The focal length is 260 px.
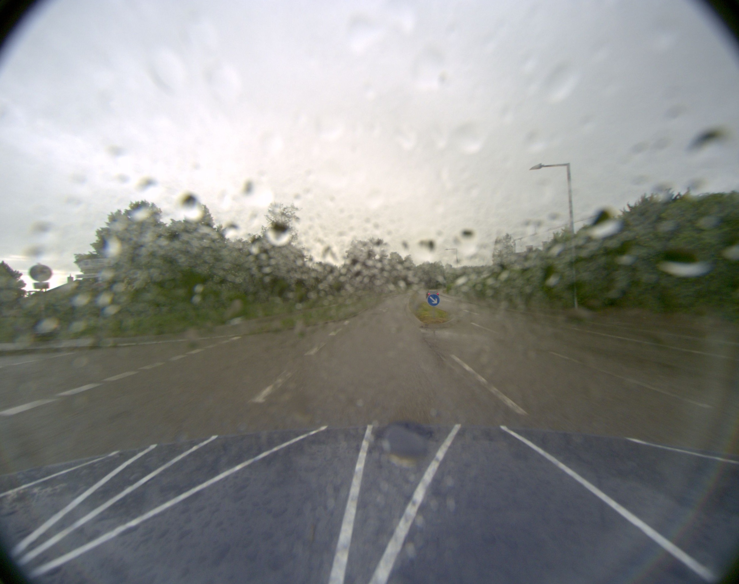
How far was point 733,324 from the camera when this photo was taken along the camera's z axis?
775cm

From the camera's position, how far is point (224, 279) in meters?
20.6

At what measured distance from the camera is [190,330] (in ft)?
36.6

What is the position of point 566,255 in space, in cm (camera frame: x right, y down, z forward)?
(1367, -274, 1813)

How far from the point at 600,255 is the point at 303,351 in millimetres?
14272

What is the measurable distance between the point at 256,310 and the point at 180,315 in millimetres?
4201

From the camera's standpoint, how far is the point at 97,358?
23.3 feet

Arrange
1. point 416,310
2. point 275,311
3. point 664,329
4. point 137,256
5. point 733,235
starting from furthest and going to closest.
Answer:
point 137,256 > point 416,310 > point 275,311 > point 664,329 > point 733,235

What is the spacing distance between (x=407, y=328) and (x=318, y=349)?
16.5 feet

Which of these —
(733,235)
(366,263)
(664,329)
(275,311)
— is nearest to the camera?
(733,235)

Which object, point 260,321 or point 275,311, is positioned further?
point 275,311

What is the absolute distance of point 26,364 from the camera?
256 inches

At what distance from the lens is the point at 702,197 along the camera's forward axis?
377 inches

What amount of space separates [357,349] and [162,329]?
853 centimetres

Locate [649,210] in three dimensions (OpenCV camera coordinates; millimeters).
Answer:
(12714, -3847, 11834)

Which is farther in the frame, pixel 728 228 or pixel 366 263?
pixel 366 263

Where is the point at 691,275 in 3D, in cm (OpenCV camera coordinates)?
(1075, -65, 871)

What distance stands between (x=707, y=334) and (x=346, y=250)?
5075 centimetres

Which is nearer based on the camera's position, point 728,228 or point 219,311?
point 728,228

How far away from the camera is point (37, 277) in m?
9.02

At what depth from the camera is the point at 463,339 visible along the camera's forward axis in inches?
337

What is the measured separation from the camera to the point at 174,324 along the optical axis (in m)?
11.3

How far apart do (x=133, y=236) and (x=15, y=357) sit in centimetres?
2103
